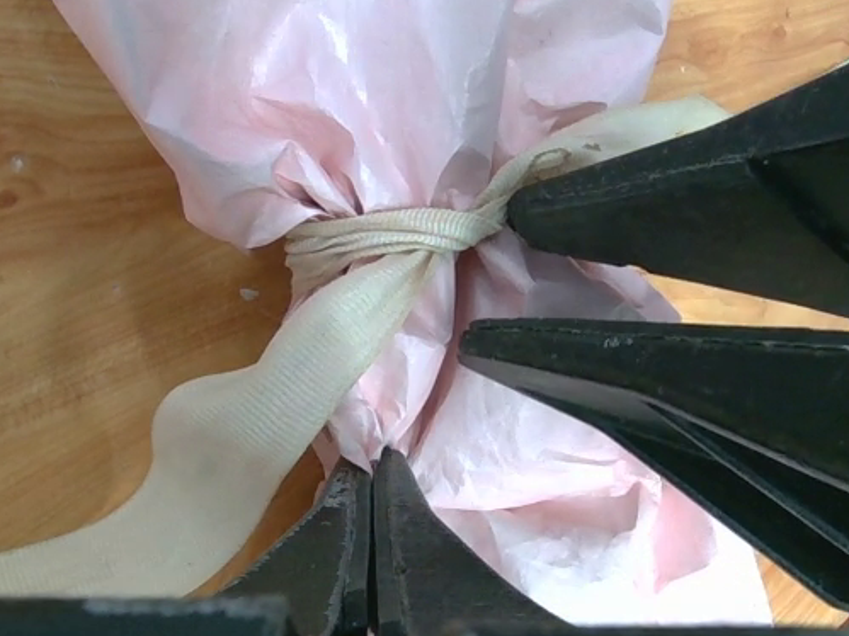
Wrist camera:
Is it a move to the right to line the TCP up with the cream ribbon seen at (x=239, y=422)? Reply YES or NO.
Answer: NO
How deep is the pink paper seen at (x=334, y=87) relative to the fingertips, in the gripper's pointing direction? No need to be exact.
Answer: It's 1 inch.
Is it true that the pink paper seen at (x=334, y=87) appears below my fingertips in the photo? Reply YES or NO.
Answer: NO.
